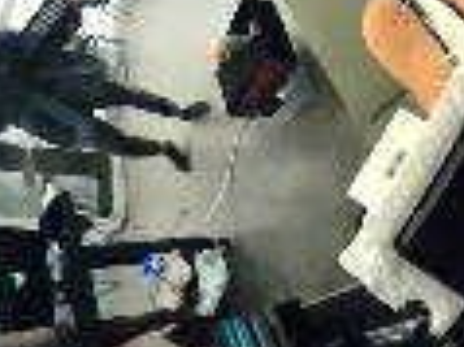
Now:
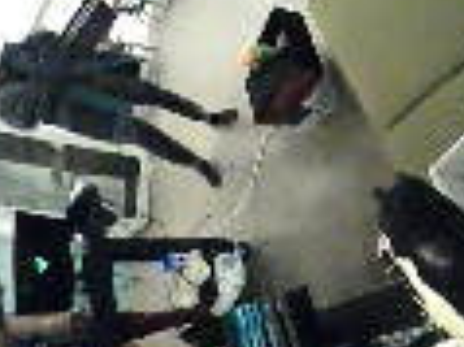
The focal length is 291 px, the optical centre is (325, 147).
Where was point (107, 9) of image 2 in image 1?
[71, 3]
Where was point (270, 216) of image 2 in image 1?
[248, 211]
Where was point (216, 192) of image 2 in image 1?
[191, 190]
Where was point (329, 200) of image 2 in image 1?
[306, 194]
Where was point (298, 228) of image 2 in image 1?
[277, 223]
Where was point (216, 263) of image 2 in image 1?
[196, 262]
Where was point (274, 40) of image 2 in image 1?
[246, 30]
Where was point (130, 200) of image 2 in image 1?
[104, 201]
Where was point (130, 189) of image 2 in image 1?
[103, 189]
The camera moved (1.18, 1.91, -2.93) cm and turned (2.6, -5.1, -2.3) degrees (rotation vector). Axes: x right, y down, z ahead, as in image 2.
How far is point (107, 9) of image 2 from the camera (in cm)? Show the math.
Match in image 1: (71, 3)
Lens distortion: too large to triangulate
Estimated depth ≈ 127.1 cm
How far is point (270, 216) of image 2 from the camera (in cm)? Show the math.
Match in image 1: (248, 211)
Lens distortion: small
Without the rotation = (248, 211) rotated by (-2.6, 5.1, 2.3) degrees = (272, 221)
Disparity in y = 221 - 216 = 5 px, too small to triangulate
Estimated depth ≈ 161.8 cm
